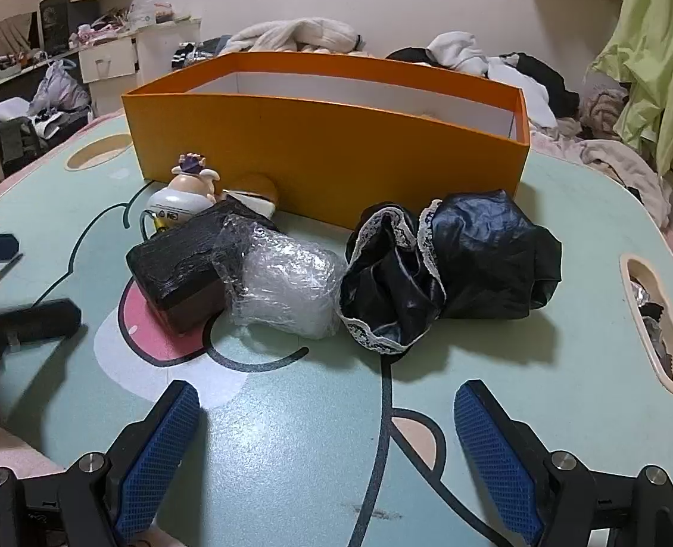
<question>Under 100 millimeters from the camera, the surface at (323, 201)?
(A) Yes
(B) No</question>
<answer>B</answer>
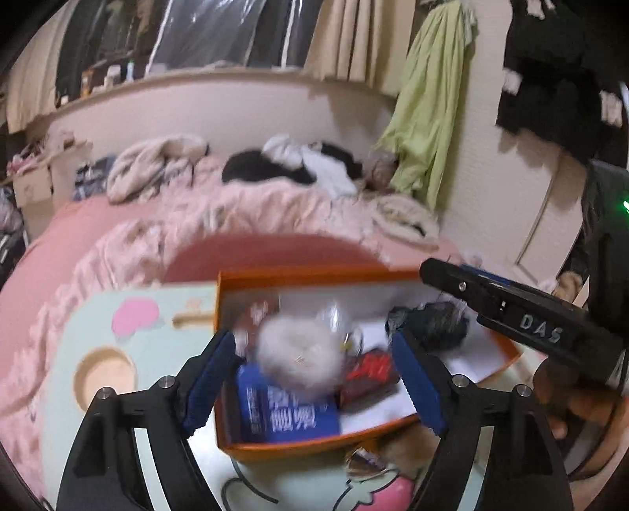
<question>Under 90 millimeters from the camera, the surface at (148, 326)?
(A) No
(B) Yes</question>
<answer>A</answer>
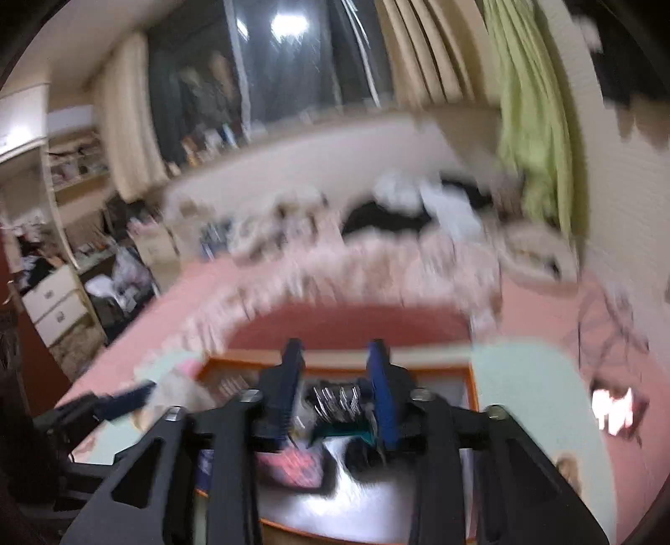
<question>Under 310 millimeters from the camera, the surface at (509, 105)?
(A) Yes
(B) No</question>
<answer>B</answer>
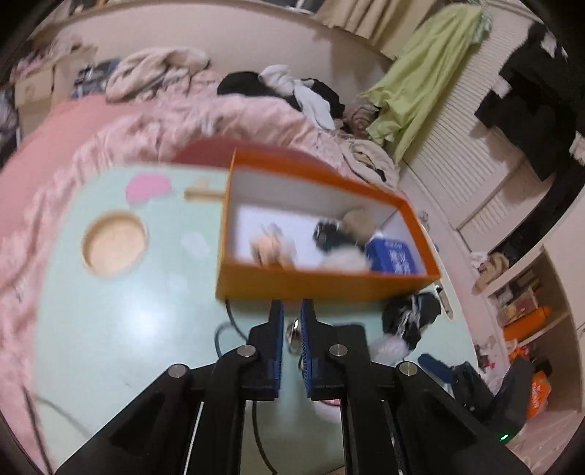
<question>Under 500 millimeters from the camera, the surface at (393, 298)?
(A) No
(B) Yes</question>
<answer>B</answer>
